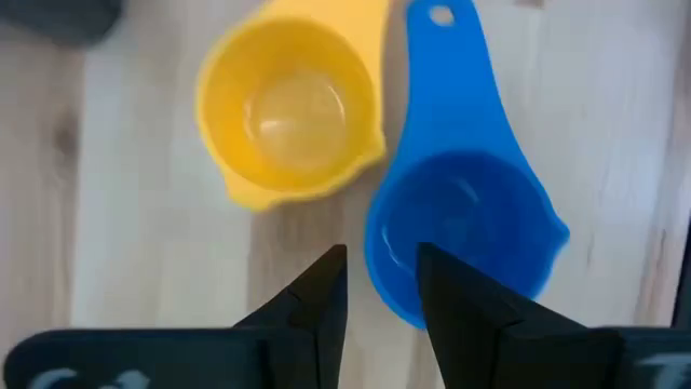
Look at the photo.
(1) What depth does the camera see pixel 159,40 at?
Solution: about 15.8 centimeters
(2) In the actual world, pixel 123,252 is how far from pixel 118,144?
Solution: about 5.0 centimeters
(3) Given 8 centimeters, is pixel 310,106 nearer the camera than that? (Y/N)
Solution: N
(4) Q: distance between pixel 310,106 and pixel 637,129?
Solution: about 16.7 centimeters
